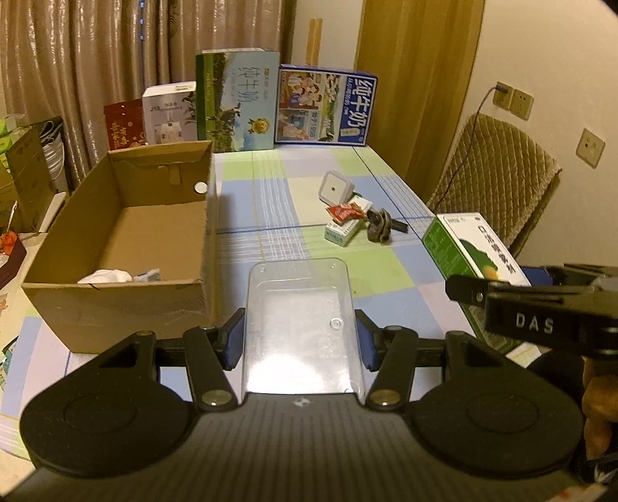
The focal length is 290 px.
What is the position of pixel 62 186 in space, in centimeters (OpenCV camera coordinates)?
(-139.3, -33.8, 121.7)

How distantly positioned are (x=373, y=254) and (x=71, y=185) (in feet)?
6.08

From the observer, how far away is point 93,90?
44.73 inches

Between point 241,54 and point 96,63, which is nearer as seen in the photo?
point 241,54

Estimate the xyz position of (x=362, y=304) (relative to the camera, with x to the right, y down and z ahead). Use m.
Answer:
(0.088, 0.086, 0.404)

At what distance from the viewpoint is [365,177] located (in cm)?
69.9

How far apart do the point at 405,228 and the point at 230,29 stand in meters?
1.42

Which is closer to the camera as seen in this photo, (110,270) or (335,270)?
(335,270)

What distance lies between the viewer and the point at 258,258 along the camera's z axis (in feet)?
1.50

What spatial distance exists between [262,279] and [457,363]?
0.10 metres

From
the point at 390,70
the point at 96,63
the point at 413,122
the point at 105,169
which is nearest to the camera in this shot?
the point at 105,169

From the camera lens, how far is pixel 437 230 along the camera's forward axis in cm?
20.4

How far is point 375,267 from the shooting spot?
46.4cm

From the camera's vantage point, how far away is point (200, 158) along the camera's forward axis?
491mm

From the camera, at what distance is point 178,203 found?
0.54m

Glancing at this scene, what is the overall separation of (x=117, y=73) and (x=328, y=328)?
1736mm

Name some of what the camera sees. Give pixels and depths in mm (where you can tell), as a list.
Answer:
- white square adapter (335, 188): 566 mm
- small white-green box (342, 232): 486 mm
- clear plastic tray (301, 321)
- open cardboard box (128, 239): 449 mm
- red sachet (346, 212): 499 mm
- checked tabletop (270, 193): 601 mm

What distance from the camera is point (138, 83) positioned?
120.4 cm
